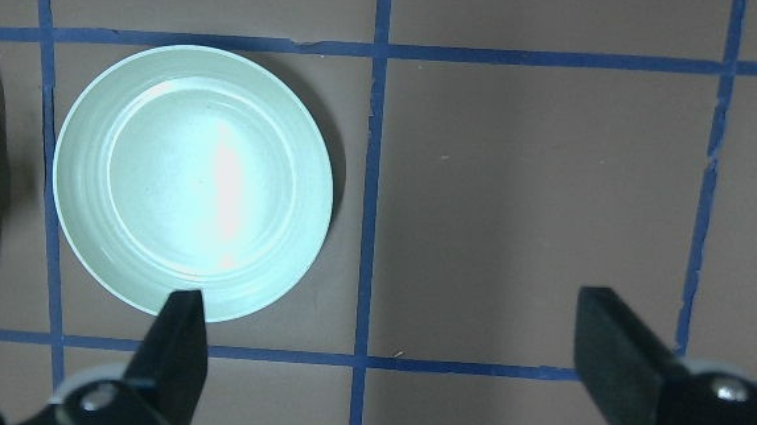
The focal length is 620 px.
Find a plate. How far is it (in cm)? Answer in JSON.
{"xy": [194, 182], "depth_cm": 44.7}
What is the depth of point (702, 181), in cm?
43.7
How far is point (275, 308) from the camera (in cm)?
47.0
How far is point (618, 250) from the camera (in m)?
0.449
